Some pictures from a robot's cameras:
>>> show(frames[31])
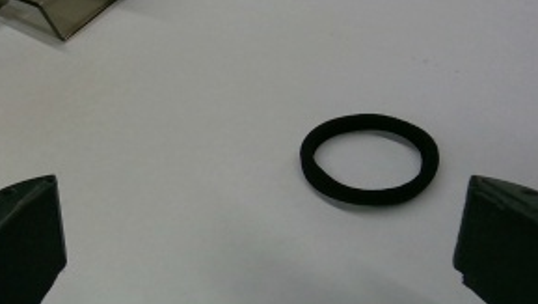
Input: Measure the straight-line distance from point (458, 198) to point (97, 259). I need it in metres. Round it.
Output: ~0.14 metres
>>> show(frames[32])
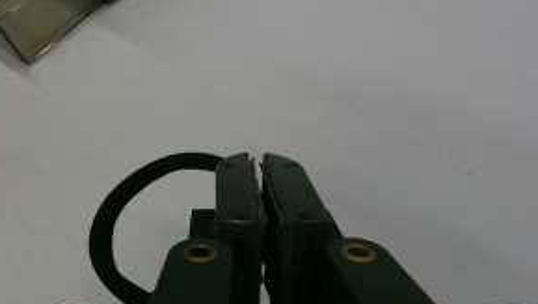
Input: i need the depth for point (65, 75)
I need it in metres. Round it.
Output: ~0.22 metres
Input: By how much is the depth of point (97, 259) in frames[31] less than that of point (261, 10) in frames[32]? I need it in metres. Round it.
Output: 0.09 metres
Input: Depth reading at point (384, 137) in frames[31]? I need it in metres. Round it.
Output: ~0.17 metres
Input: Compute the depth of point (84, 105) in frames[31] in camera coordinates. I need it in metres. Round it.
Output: ~0.22 metres
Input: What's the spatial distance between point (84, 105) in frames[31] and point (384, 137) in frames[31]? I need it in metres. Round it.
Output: ~0.16 metres
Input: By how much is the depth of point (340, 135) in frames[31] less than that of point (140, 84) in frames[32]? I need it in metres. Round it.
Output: 0.04 metres
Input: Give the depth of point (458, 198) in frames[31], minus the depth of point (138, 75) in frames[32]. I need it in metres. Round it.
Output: -0.07 metres
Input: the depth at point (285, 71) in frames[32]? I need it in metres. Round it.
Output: ~0.22 metres
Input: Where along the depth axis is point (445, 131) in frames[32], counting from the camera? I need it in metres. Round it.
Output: ~0.19 metres
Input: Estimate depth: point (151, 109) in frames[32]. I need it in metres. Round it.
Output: ~0.20 metres
